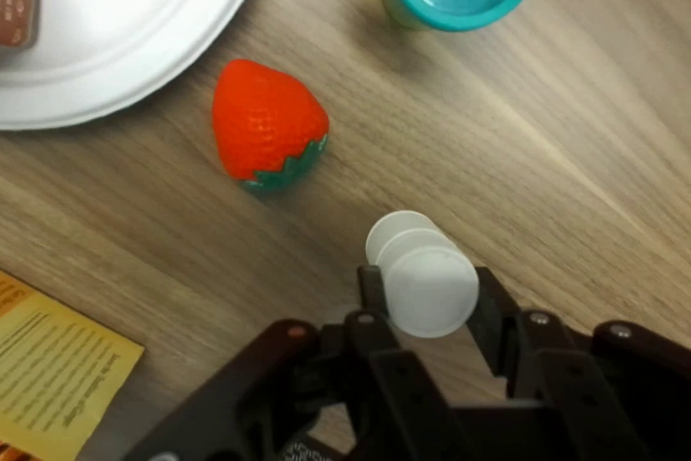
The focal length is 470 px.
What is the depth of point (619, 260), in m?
0.239
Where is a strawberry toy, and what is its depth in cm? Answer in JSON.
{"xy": [268, 118], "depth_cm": 16.8}
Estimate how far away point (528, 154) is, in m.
0.219
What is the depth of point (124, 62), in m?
0.180
